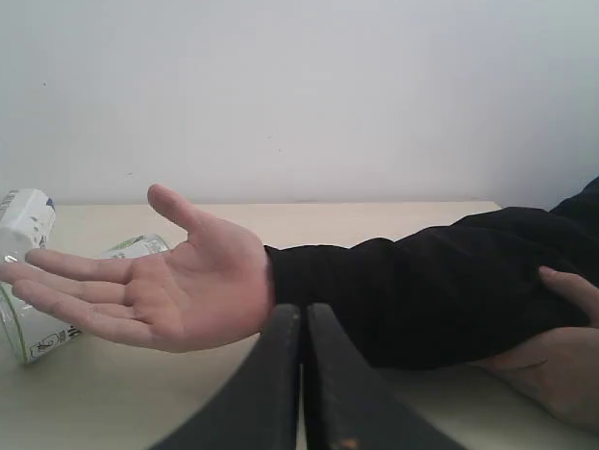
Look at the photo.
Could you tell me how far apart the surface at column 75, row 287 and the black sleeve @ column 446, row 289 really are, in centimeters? 24.5 cm
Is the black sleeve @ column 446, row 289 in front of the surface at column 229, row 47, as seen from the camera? yep
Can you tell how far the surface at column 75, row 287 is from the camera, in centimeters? 31.4 cm
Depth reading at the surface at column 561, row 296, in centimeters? 33.0 cm
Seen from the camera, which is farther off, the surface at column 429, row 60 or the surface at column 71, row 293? the surface at column 429, row 60
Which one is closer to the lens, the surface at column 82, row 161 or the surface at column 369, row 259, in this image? the surface at column 369, row 259
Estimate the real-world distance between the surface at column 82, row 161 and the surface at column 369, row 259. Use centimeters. 47.8 cm
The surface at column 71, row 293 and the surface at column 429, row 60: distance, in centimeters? 53.8 cm
